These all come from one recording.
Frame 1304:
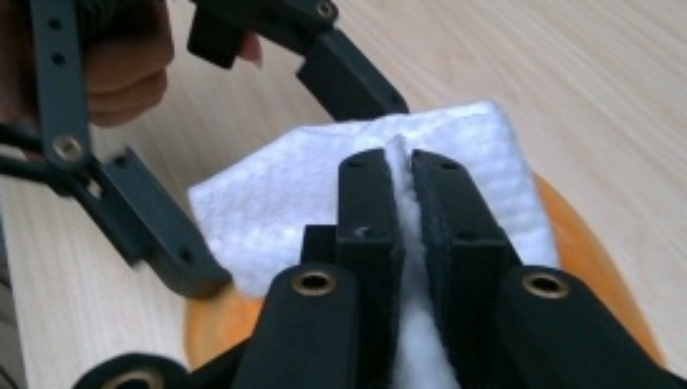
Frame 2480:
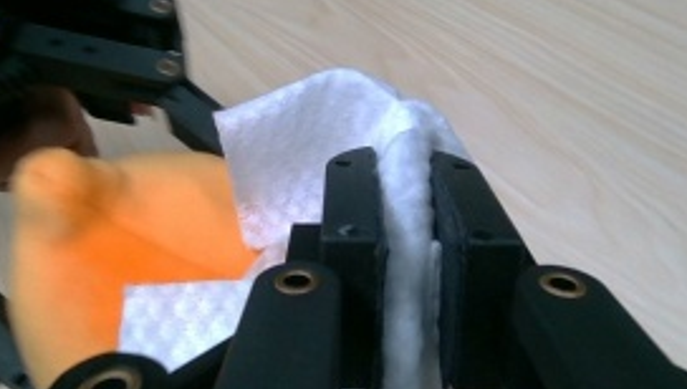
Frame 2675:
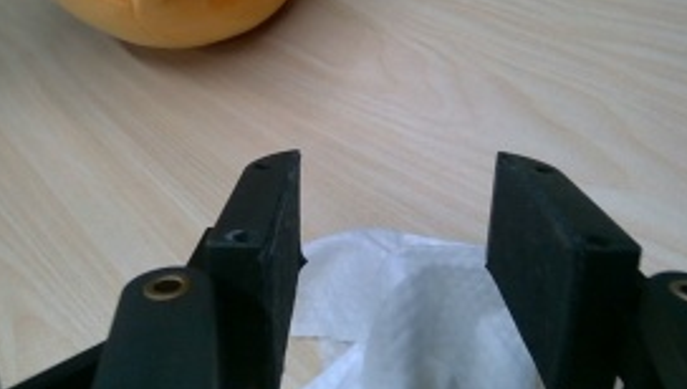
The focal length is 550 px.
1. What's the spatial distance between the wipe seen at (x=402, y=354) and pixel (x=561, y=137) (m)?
0.103
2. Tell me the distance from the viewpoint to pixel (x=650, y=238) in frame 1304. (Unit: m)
0.236
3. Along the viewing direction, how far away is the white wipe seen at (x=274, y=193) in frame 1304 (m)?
0.121
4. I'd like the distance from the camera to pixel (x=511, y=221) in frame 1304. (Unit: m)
0.119
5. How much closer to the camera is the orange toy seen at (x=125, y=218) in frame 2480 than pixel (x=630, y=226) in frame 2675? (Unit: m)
0.037
